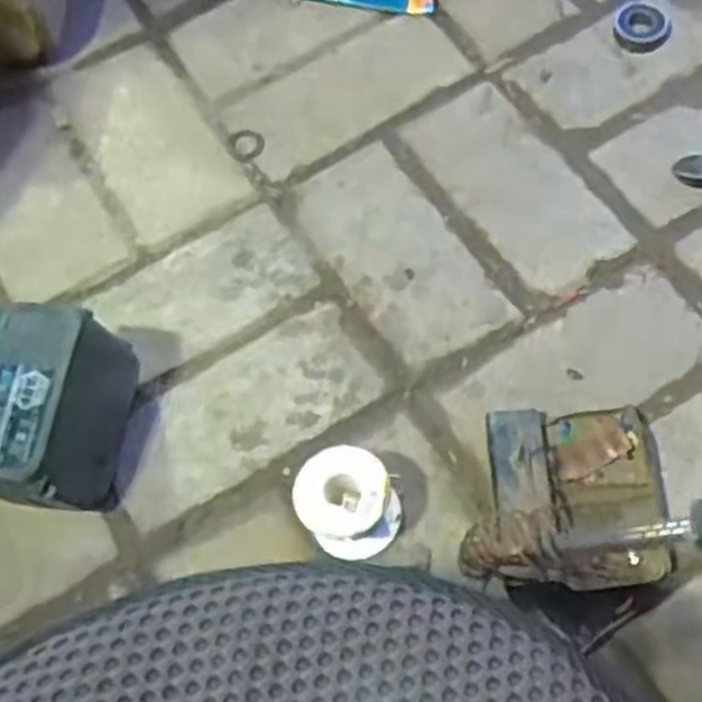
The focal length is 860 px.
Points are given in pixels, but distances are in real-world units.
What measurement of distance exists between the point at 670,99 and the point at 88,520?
0.504 m

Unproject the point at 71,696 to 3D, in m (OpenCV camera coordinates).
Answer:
(-0.087, 0.112, 0.286)

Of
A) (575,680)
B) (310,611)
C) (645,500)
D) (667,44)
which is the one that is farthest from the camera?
(667,44)

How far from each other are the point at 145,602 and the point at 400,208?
1.319ft

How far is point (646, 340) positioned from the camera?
55.6 centimetres

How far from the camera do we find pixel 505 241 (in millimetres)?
605

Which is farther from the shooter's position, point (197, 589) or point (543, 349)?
point (543, 349)

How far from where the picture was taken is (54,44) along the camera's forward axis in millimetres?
733

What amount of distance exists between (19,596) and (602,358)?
390 mm

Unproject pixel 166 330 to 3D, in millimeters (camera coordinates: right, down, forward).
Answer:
(-120, -11, 624)

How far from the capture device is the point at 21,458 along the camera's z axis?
0.509 m

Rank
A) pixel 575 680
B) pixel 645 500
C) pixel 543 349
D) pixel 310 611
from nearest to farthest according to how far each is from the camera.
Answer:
1. pixel 575 680
2. pixel 310 611
3. pixel 645 500
4. pixel 543 349

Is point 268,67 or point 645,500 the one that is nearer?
point 645,500

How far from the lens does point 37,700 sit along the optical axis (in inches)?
11.35

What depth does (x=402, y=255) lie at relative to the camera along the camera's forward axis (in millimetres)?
622

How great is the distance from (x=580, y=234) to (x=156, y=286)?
0.981ft

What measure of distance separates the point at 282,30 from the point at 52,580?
452 mm

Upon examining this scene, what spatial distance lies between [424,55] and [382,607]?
528 mm

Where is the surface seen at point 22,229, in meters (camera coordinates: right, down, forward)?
(-0.227, -0.082, 0.681)

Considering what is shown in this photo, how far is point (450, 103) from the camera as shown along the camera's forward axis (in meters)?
0.672

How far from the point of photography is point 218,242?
65.7 cm

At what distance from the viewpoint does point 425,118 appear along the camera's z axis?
2.193 feet

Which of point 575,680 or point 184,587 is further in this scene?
point 184,587
